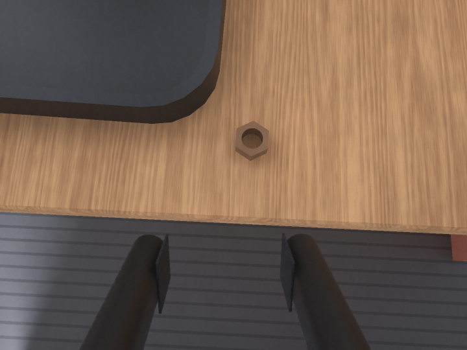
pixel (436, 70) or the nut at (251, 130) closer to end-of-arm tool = the nut at (251, 130)
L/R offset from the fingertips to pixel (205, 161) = 0.012 m to the left
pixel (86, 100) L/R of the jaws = left
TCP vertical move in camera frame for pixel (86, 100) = up
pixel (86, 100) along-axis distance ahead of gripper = 0.104 m
